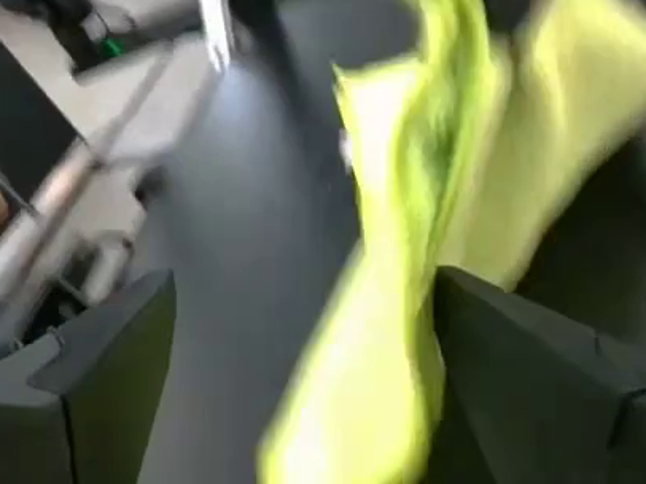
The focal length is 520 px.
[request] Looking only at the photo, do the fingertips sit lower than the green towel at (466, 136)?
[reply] yes
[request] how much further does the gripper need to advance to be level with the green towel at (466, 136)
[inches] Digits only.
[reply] 0.5
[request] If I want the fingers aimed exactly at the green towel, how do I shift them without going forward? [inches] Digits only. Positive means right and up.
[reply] (+1.4, +1.2)
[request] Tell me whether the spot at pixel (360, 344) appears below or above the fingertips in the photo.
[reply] below
